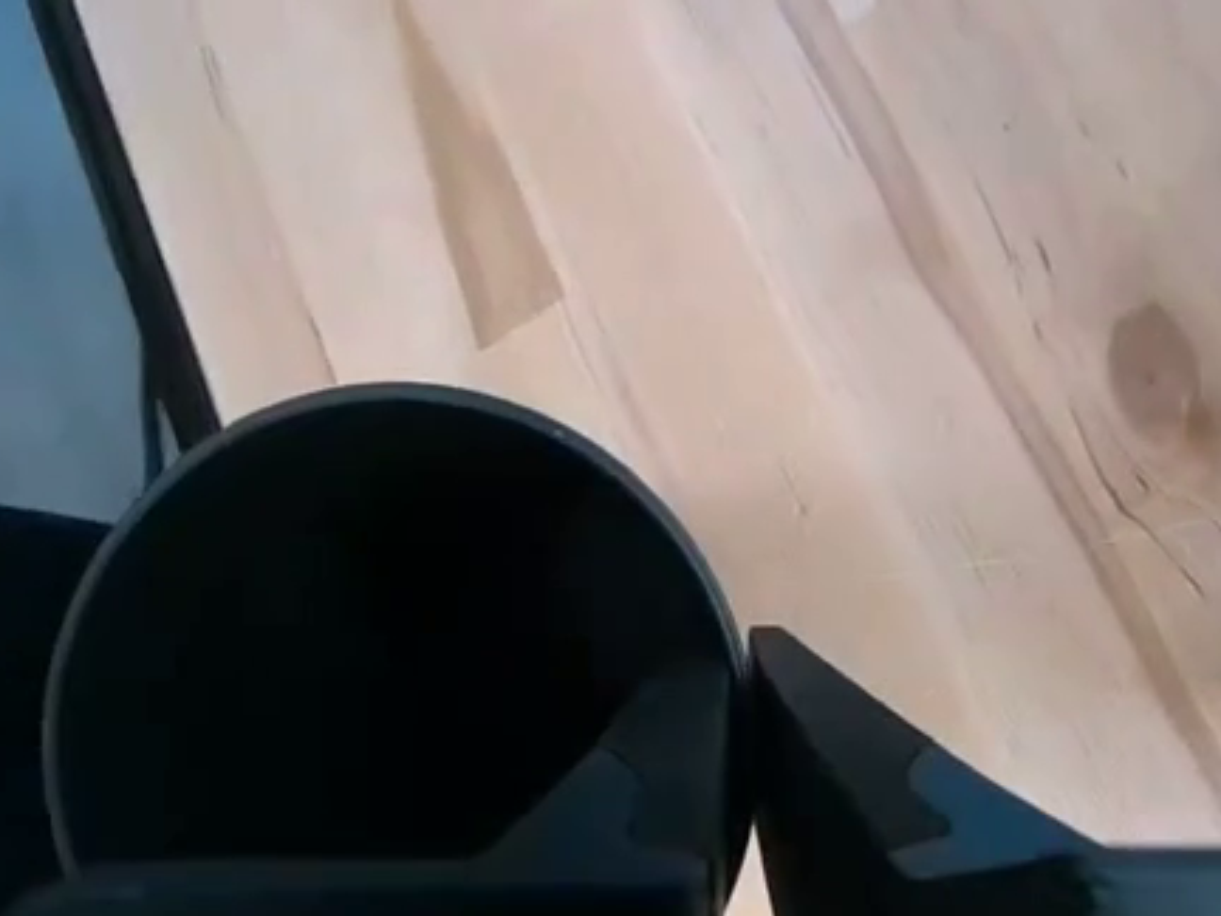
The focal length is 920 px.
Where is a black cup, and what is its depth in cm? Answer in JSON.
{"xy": [391, 595], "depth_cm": 14.3}
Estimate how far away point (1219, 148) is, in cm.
18.9
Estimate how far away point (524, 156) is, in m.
0.259
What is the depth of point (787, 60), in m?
0.227
